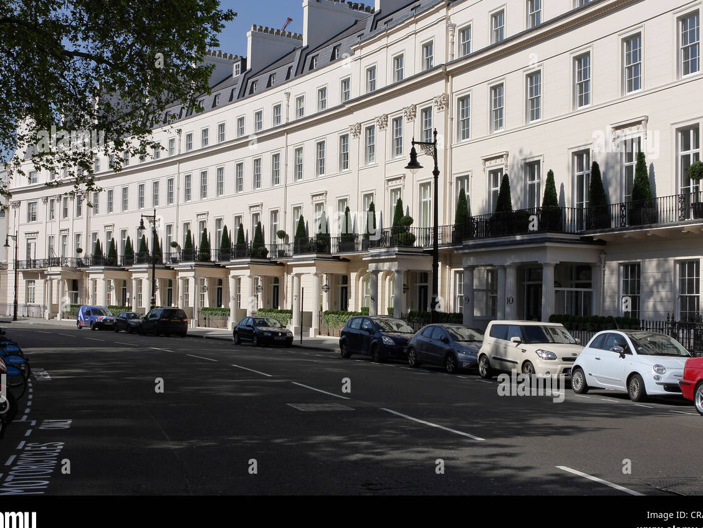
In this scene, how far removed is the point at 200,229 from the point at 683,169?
138 ft

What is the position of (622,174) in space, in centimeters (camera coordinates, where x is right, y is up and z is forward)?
(967, 319, 2914)

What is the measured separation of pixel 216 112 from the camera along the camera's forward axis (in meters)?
61.4

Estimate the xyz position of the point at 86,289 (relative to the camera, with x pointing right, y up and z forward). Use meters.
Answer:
(-25.15, -2.40, 77.59)

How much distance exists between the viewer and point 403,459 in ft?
31.1

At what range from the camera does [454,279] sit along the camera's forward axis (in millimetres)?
38978

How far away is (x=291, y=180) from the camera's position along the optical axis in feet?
173

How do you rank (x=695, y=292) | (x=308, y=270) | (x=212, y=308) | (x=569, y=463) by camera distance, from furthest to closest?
(x=212, y=308), (x=308, y=270), (x=695, y=292), (x=569, y=463)

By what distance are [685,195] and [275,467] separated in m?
20.7

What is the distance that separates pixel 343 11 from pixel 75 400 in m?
44.8

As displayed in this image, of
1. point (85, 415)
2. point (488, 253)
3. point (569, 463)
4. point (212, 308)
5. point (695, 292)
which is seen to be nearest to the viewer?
point (569, 463)

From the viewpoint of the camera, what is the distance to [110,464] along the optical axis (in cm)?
906

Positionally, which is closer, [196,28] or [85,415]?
[85,415]

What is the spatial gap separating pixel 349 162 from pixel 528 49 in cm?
1490

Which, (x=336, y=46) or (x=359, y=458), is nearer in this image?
(x=359, y=458)

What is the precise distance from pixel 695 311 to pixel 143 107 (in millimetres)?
18053

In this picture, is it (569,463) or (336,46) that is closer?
(569,463)

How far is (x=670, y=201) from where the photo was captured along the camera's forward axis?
26594 mm

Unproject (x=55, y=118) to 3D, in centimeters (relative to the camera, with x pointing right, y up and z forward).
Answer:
(-780, 384, 2147)

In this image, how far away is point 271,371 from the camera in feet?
71.2

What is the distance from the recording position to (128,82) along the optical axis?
67.1 ft

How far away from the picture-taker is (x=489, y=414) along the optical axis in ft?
45.3

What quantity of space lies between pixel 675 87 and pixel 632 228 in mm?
4855
